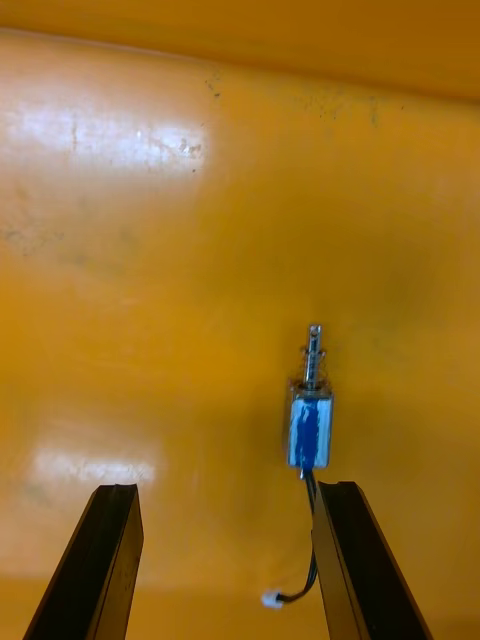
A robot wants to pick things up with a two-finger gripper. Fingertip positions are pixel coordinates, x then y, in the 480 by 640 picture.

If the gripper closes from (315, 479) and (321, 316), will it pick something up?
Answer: No

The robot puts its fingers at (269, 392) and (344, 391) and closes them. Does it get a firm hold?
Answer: Yes

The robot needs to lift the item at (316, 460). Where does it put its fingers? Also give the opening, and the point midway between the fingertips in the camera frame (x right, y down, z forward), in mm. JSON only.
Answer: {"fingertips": [[257, 392], [356, 393]], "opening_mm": 38, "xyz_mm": [29, 31, 148]}

